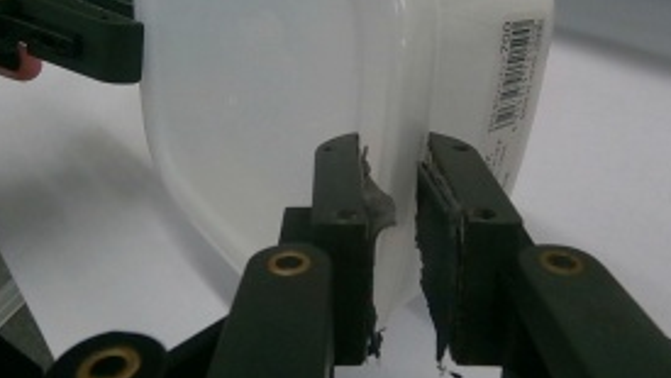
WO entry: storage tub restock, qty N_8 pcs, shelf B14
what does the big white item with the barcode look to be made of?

It looks like it's made of translucent white plastic.

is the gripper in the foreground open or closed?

Partly open, around the container's edge

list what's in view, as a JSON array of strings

["white container", "barcode label", "black gripper jaws", "another black gripper part at upper left", "fingertip", "white surface"]

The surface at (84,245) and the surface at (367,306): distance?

249 millimeters

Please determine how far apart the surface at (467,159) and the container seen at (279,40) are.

73 millimeters

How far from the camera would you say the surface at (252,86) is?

165 millimeters

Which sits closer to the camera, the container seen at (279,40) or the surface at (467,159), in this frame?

The surface at (467,159)

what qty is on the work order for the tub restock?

The work order lists a quantity of N_8 pcs.

